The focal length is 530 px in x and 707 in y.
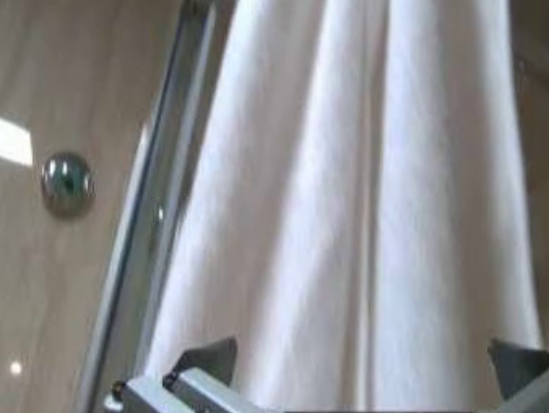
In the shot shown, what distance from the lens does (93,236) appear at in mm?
1027

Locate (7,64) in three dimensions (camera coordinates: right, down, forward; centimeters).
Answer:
(-50.5, -20.5, 107.0)

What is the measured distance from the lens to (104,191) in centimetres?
105.3

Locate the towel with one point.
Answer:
(364, 153)

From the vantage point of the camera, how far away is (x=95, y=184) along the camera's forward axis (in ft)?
3.446

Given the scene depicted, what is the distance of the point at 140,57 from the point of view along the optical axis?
1147mm

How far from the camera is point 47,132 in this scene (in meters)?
1.055

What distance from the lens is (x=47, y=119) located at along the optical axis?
41.76 inches

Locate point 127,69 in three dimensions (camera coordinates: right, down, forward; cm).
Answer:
(-30.0, -21.4, 113.3)

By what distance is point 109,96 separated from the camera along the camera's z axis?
1.104 metres

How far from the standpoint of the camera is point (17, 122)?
1045mm
